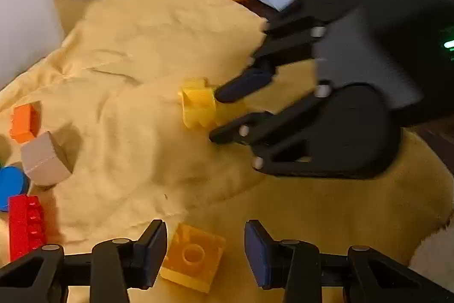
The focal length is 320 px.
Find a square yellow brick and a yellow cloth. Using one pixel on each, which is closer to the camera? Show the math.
Square yellow brick: at (192, 257), depth ~ 17.7 cm
Yellow cloth: at (141, 43), depth ~ 30.3 cm
Compare the depths: 17.7 < 30.3
Closer: square yellow brick
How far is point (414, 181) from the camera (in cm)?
20.7
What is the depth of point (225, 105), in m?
0.24
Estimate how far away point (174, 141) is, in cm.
23.8
